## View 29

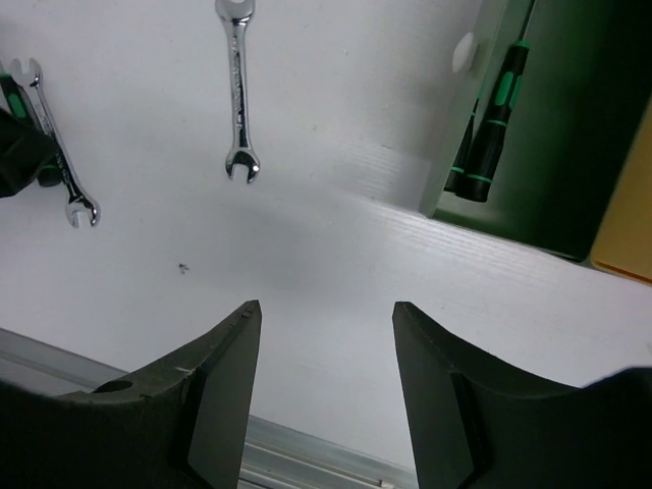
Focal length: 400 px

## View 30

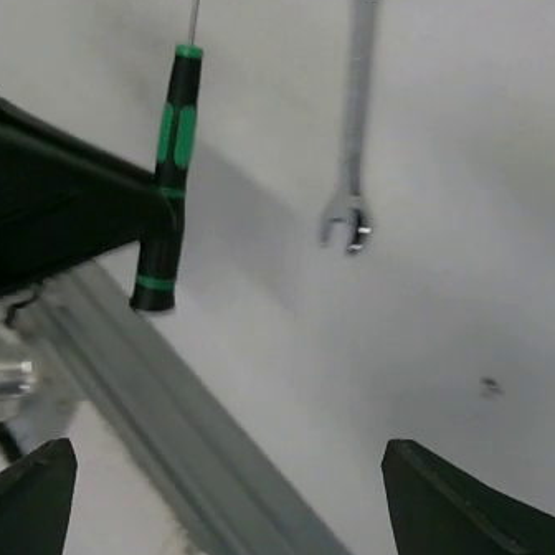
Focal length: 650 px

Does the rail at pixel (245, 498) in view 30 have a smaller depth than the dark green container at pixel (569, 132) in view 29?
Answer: No
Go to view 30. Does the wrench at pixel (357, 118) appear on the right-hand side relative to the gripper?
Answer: Yes
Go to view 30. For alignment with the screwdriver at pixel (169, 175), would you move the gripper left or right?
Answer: Left
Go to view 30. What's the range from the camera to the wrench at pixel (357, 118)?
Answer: Approximately 0.326 m
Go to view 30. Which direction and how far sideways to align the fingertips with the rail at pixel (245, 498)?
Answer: Right by 0.008 m
